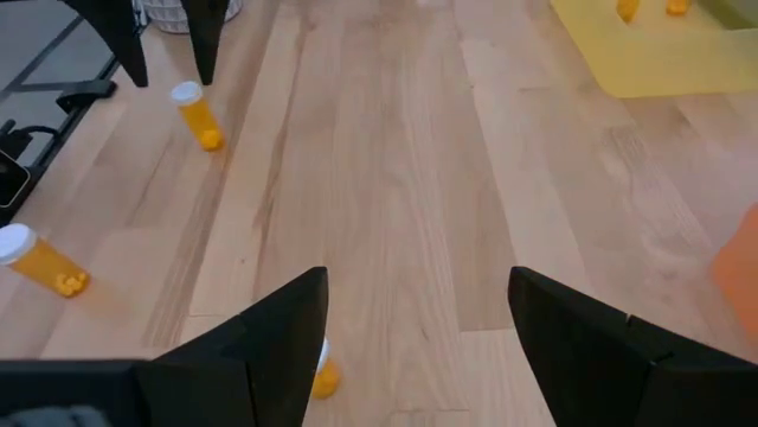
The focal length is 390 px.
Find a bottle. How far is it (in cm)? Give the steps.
Position in the image: (30, 255)
Edge pixels: (32, 278), (49, 246)
Apparent span = sqrt((49 - 32)^2 + (278 - 246)^2) = 36 px
True span ≈ 2.4 cm
Distance from the camera = focal length * true span / apparent span = 390 * 2.4 / 36 = 26.0 cm
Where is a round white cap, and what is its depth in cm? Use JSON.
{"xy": [17, 235], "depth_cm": 23.9}
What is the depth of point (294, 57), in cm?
45.5
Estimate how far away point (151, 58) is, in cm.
47.4
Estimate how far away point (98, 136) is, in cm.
39.0
